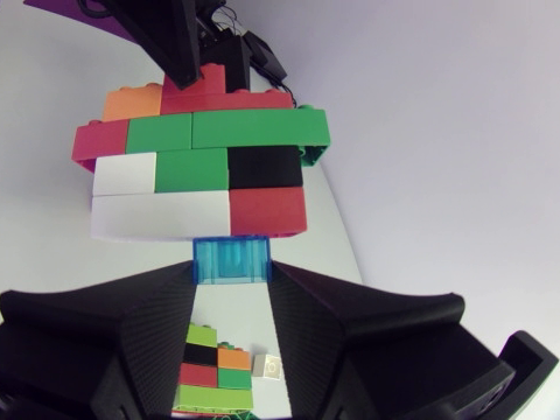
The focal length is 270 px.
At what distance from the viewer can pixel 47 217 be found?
180mm

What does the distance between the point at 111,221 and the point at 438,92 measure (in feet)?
2.615

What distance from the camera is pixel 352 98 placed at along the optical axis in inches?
31.18

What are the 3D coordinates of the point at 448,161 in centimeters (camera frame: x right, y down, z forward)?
(44.2, -11.5, 57.9)

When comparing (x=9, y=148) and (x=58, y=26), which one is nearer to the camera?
(x=9, y=148)

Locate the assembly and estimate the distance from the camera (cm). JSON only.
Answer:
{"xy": [200, 163], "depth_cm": 10.6}

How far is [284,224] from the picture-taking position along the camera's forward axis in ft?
0.353

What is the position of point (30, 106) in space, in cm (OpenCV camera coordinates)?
(-28.9, -12.2, 19.1)

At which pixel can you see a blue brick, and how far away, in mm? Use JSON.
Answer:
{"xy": [233, 257], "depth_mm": 103}

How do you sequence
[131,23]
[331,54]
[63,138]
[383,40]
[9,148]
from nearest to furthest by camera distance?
[131,23]
[9,148]
[63,138]
[383,40]
[331,54]

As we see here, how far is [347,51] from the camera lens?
81.6 centimetres

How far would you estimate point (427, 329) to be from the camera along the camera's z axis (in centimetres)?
4.4

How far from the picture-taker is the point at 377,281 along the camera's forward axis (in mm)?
669

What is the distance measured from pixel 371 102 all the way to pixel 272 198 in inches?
30.52

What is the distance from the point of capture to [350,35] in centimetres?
81.1

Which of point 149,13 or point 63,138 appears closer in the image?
point 149,13

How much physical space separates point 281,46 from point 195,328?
1195 millimetres

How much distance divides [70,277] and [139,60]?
409mm

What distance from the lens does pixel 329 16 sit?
88.1 centimetres
